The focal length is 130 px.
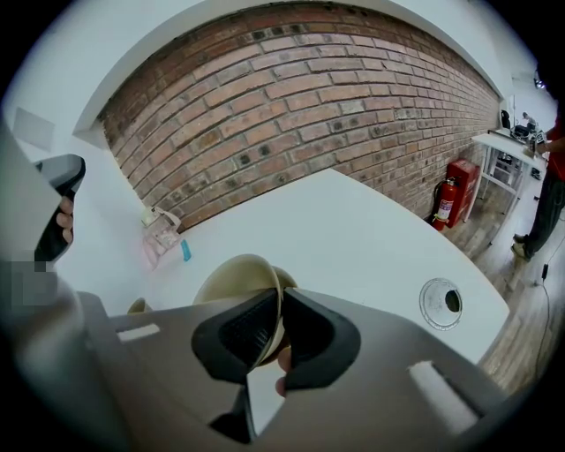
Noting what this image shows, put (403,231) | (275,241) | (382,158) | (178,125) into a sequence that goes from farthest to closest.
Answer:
(382,158)
(178,125)
(275,241)
(403,231)

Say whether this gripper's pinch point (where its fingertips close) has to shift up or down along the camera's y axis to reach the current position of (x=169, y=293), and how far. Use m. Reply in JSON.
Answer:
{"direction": "down", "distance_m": 0.125}

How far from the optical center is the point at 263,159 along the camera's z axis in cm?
44.9

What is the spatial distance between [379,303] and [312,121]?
533 mm

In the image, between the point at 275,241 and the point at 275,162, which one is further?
the point at 275,162

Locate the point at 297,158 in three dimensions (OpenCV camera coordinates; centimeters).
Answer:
(6.2, -24.1, 46.4)

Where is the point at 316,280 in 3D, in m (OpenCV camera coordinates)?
(0.052, 0.084, 0.184)

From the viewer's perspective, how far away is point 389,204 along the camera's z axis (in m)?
0.238

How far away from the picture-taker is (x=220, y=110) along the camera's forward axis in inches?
13.22

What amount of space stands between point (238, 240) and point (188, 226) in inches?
15.08

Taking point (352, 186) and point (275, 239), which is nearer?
point (275, 239)

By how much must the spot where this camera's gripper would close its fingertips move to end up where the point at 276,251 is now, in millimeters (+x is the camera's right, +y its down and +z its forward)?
(-2, 2, 152)

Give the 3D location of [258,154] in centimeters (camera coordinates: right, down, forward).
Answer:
(-8.2, -24.3, 43.8)

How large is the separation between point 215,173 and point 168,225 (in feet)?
0.945

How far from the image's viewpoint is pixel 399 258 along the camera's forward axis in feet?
0.508

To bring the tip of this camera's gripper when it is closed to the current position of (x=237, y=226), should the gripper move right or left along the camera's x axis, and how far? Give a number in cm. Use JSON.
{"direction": "left", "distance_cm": 12.3}

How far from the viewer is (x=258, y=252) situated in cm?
27.4

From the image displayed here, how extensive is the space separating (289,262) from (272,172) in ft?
1.199

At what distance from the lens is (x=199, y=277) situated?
268 mm

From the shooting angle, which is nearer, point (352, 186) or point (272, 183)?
point (352, 186)

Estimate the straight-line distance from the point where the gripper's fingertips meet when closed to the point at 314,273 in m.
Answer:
0.108

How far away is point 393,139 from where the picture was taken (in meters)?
0.452

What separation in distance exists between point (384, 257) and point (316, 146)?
1.441ft

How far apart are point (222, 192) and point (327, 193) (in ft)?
1.253

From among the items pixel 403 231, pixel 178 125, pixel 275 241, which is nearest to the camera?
pixel 403 231

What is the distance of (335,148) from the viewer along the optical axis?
0.460 m

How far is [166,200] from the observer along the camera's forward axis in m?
0.458
